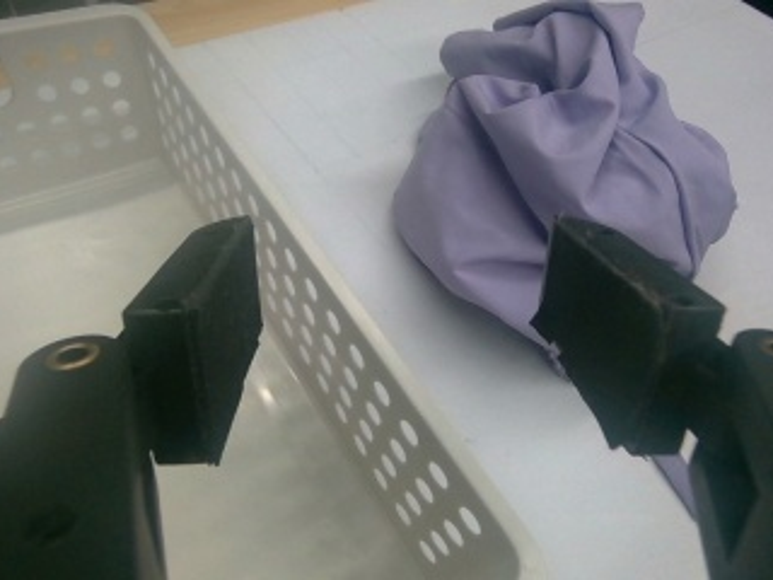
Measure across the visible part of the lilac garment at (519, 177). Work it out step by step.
Physical span ≈ 13.2 cm
Edge pixels: (402, 231), (671, 110)
Span in the image = √((671 − 402)² + (231 − 110)²) = 295 px
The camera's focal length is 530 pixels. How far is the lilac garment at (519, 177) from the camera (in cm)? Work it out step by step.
Distance from the camera = focal length × physical span / span in the image = 530 × 13.2 / 295 = 23.7 cm
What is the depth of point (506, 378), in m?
0.255
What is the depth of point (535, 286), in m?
0.231
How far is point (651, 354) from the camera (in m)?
0.078
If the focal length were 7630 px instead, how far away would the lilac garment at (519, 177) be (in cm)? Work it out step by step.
Distance from the camera = focal length × physical span / span in the image = 7630 × 13.2 / 295 = 341.4 cm
